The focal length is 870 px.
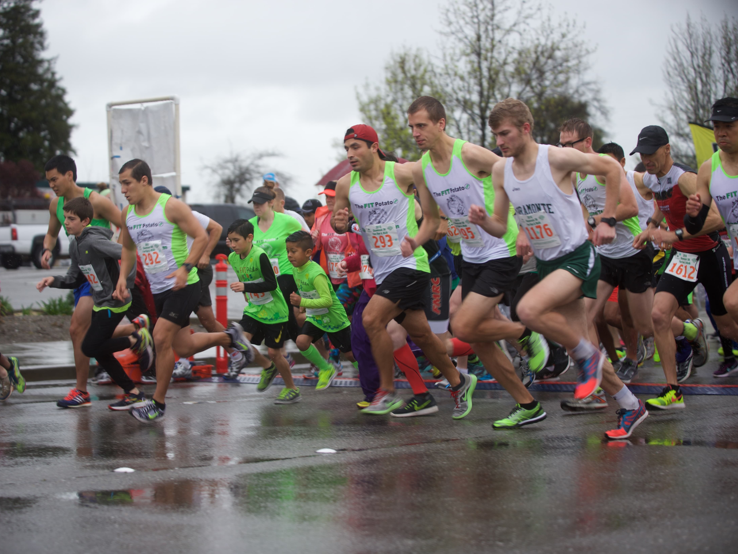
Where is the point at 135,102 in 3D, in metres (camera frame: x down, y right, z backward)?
(-2.37, -3.17, -11.73)

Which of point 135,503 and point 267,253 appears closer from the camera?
point 135,503

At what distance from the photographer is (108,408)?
23.5 ft

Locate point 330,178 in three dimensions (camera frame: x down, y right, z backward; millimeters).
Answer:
(-1710, -677, -15083)

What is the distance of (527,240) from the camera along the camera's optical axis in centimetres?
568

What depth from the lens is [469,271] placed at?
6.09 meters

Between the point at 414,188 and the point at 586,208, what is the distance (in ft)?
6.14

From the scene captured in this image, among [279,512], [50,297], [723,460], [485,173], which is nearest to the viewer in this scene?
[279,512]

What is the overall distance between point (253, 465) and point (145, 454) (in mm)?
797

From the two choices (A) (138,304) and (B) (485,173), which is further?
(A) (138,304)

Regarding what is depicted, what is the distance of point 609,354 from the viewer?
8761mm

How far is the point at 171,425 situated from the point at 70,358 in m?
4.69

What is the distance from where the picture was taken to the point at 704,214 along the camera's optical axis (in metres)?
5.91

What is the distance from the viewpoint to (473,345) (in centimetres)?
586

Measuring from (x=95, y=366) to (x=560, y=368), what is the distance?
534 cm

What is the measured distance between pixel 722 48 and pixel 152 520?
2837 centimetres

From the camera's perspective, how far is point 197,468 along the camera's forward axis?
4.78m

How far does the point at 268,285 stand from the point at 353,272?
1.02 meters

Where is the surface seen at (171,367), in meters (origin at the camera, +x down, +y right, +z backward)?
(0.67, -1.47, -6.42)

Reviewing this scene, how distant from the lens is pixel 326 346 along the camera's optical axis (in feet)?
32.1

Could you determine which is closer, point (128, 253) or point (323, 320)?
point (128, 253)

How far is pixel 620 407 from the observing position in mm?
5435

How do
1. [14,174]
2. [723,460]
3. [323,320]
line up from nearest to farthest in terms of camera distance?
[723,460] < [323,320] < [14,174]
